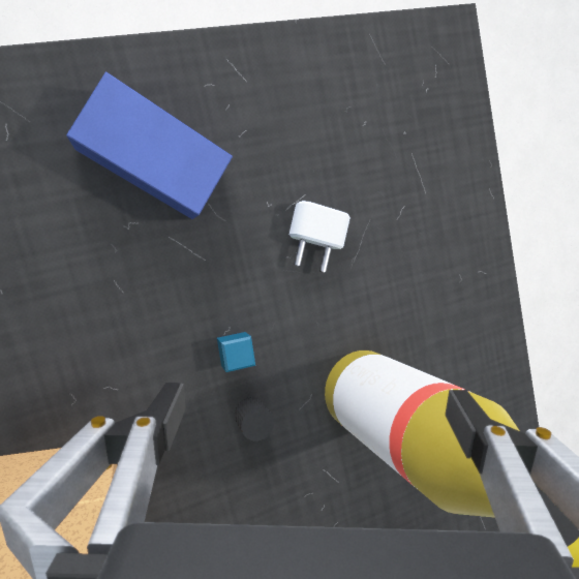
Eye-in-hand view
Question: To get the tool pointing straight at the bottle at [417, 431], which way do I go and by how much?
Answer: right: 52 millimeters, then down: 39 millimeters

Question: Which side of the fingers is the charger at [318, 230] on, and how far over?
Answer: right: 7 millimeters

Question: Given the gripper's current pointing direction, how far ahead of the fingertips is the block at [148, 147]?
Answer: 98 millimeters

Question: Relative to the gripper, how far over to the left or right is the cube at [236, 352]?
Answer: left: 45 millimeters

